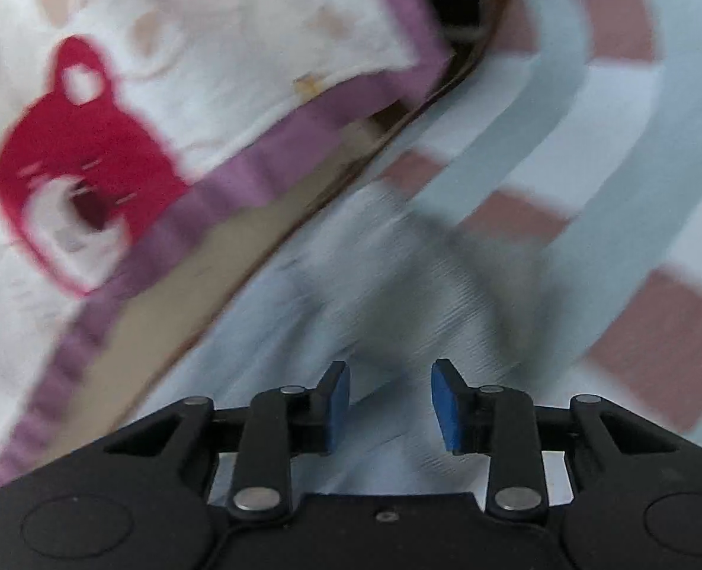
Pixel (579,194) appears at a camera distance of 230 mm.
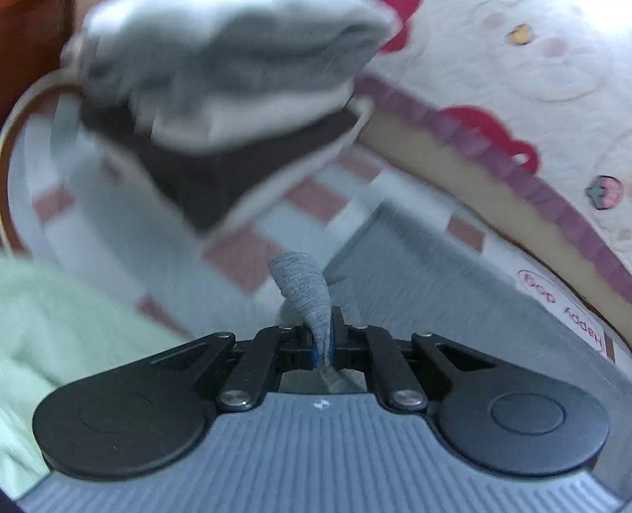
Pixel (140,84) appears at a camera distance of 180 mm.
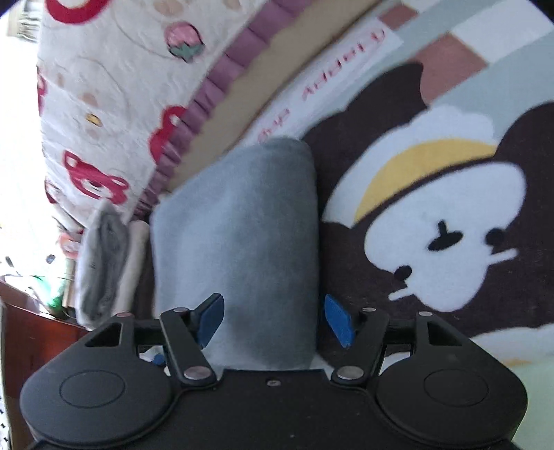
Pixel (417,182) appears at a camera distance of 154 mm.
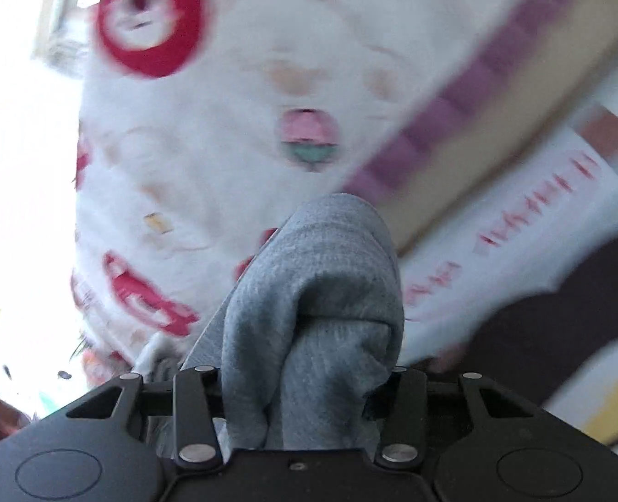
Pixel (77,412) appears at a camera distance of 65 mm.
